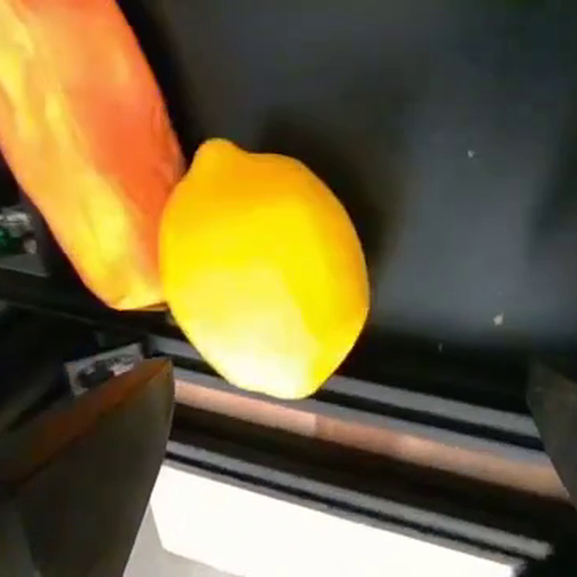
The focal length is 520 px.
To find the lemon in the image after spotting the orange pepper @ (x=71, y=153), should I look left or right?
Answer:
Right.
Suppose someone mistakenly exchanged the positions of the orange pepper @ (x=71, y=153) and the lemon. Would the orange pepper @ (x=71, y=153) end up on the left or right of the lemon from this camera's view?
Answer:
Right.
